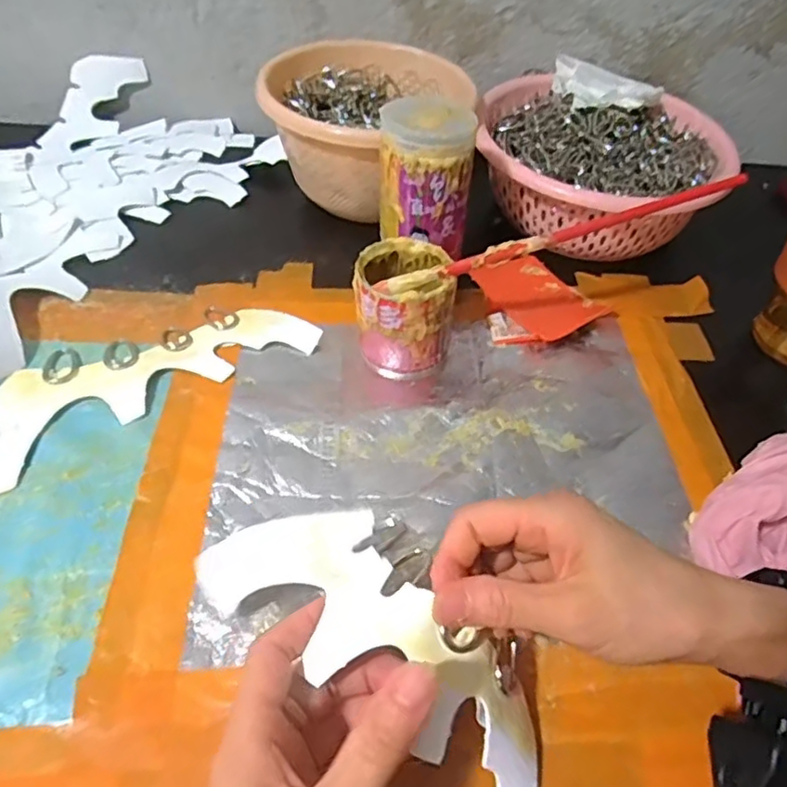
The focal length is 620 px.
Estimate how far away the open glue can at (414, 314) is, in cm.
42.9
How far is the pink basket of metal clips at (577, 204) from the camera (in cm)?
54.9
